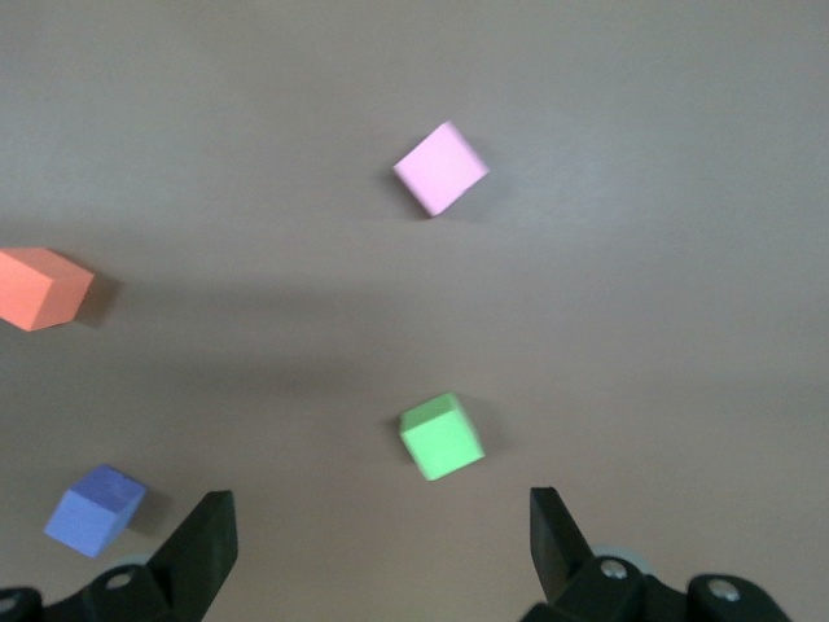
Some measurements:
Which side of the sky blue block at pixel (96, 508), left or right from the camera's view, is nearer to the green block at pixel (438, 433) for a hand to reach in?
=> right
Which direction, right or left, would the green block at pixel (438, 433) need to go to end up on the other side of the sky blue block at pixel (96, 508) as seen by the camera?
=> left
